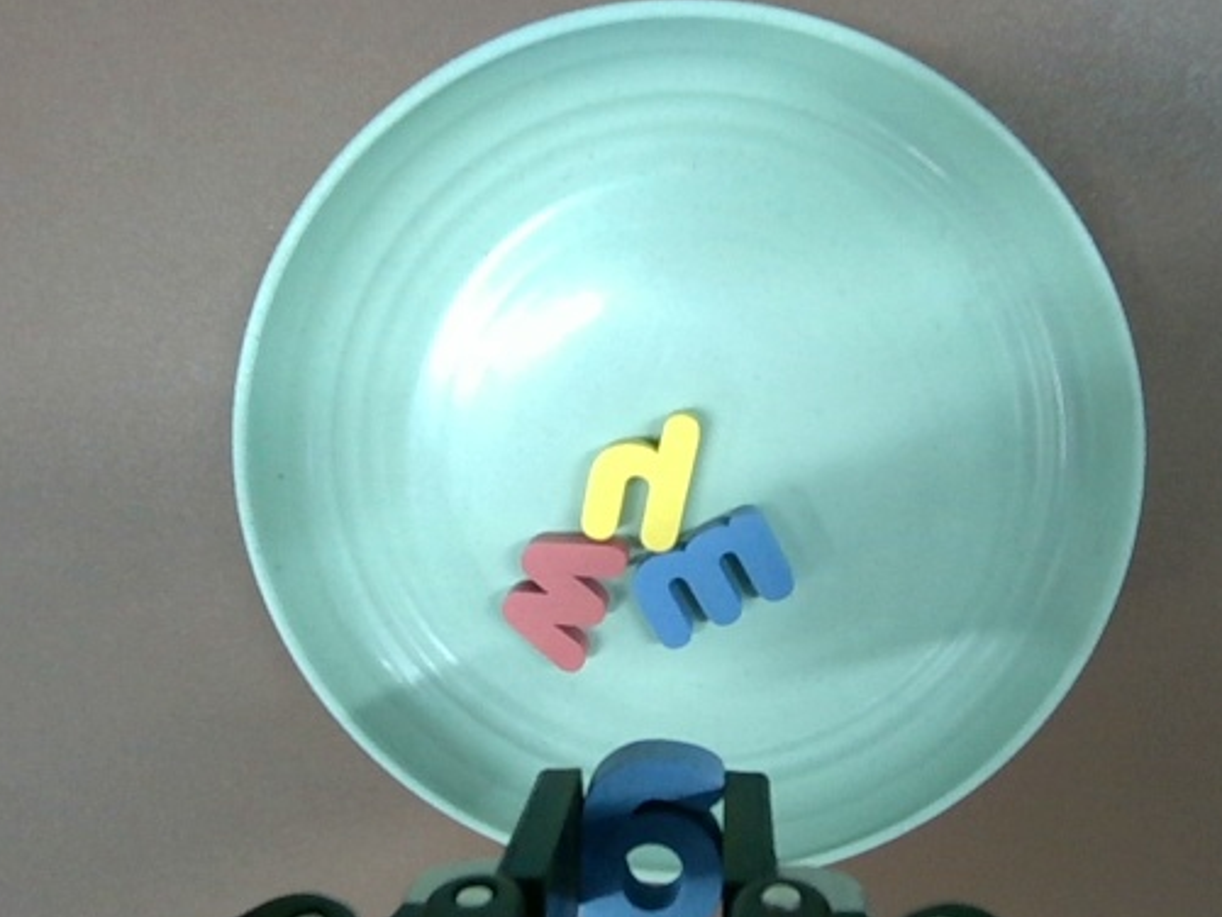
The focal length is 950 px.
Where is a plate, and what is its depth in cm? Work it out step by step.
Position in the image: (728, 213)
Endpoints: (238, 395), (1143, 457)
Size in pixels = √((1143 − 238)² + (457 − 395)²) = 907 px
Actual size ≈ 19.7 cm
Depth = focal length × actual size ÷ size in pixels = 950 × 19.7 ÷ 907 = 20.6 cm
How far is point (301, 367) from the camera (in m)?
0.210
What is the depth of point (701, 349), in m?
0.221
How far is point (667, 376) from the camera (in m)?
0.223
